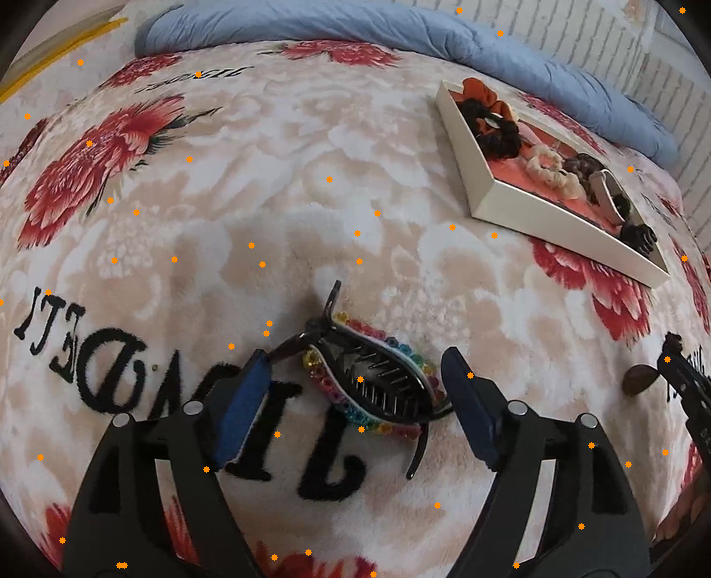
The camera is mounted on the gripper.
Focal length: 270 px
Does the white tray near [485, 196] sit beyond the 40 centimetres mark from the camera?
no

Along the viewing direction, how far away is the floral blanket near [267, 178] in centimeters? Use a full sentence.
By my estimate, the floral blanket near [267, 178] is 17.0 centimetres from the camera.

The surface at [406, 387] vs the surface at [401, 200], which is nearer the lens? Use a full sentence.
Between the surface at [406, 387] and the surface at [401, 200], the one that comes first in depth is the surface at [406, 387].

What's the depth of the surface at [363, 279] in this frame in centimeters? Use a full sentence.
The z-distance from the camera to the surface at [363, 279] is 14.1 centimetres.

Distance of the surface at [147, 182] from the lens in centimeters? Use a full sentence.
The surface at [147, 182] lies at roughly 15.8 centimetres from the camera.

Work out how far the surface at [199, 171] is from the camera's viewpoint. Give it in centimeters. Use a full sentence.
From the viewpoint of this photo, the surface at [199, 171] is 16.8 centimetres away.

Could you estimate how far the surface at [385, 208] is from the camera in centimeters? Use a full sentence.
The surface at [385, 208] appears at a camera distance of 16.8 centimetres.

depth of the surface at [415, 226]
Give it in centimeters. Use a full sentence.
From the lens, the surface at [415, 226] is about 16.6 centimetres away.

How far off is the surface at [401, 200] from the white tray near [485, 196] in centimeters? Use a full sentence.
The surface at [401, 200] lies at a distance from the white tray near [485, 196] of about 5.6 centimetres.

